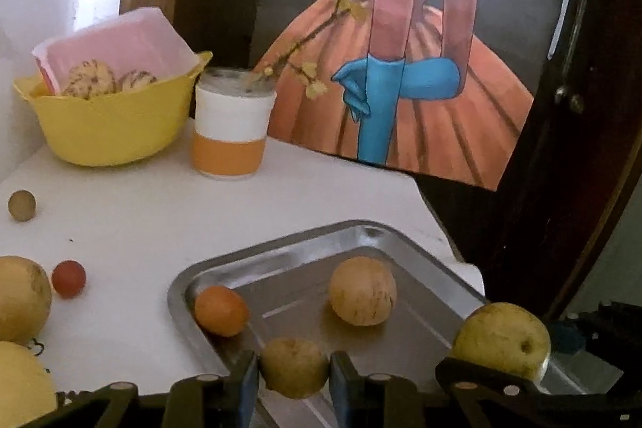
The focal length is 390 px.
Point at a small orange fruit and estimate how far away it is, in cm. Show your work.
Position in the image: (221, 310)
Endpoints: (193, 304), (248, 319)
Size in pixels = √((248 − 193)² + (319 − 304)²) = 57 px
True size ≈ 3.4 cm
Depth = focal length × true size ÷ size in pixels = 390 × 3.4 ÷ 57 = 23.3 cm
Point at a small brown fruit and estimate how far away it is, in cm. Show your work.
Position in the image: (294, 367)
Endpoints: (291, 398), (295, 338)
Size in pixels = √((295 − 291)² + (398 − 338)²) = 60 px
True size ≈ 2.1 cm
Depth = focal length × true size ÷ size in pixels = 390 × 2.1 ÷ 60 = 13.7 cm
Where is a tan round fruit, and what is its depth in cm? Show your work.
Position in the image: (362, 290)
Endpoints: (362, 255), (362, 327)
Size in pixels = 327 − 255 = 72 px
True size ≈ 4.7 cm
Depth = focal length × true size ÷ size in pixels = 390 × 4.7 ÷ 72 = 25.5 cm
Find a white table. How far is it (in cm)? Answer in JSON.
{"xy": [141, 227], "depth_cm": 31.1}
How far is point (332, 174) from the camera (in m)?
0.47
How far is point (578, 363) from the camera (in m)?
0.64
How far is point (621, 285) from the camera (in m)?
0.55
